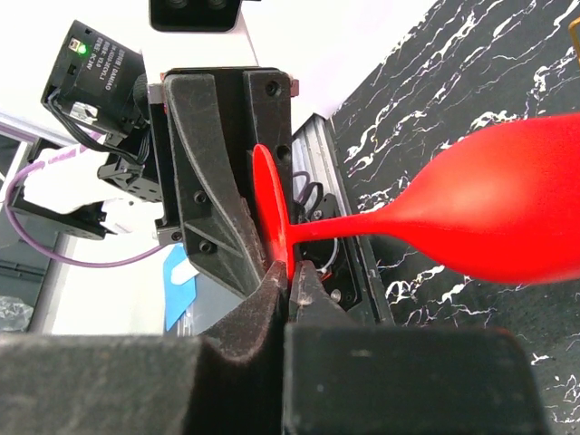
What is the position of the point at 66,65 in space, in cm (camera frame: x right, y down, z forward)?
(-13.1, -9.0, 23.9)

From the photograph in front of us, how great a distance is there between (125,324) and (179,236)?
2.266 m

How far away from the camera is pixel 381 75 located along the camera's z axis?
632mm

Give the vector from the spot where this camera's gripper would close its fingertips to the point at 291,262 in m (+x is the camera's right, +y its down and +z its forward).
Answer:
(0.000, -0.002, -0.003)

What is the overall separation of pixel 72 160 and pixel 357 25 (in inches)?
18.42

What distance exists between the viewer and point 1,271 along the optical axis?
208.6cm

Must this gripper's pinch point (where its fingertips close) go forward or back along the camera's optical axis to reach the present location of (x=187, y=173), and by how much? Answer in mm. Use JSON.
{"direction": "forward", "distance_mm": 51}

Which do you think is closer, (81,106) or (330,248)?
(81,106)

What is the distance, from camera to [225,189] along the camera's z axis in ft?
0.605

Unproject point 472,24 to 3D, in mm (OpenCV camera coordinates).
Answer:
(242, -255, 505)

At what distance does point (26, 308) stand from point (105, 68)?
2.196 metres

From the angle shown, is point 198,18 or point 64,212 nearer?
point 198,18

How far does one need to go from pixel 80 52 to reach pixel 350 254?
1.318ft

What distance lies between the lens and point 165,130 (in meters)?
0.208

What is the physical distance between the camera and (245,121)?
20.4 cm

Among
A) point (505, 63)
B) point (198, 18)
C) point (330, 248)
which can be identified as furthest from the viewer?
point (330, 248)

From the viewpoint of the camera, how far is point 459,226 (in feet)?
0.498

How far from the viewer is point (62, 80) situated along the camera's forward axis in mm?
239

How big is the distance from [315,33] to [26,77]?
467 millimetres

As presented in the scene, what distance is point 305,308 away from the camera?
94 mm

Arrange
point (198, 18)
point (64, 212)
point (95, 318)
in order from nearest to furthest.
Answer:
point (198, 18), point (64, 212), point (95, 318)

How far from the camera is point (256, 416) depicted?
0.060 m

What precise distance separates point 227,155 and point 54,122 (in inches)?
26.08

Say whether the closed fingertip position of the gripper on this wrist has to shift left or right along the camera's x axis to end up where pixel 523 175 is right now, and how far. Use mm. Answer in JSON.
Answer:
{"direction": "right", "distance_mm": 88}

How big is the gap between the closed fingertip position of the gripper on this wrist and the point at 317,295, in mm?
47

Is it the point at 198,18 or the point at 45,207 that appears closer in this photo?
the point at 198,18

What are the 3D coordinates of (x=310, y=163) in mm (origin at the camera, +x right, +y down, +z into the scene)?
(39, -99, 725)
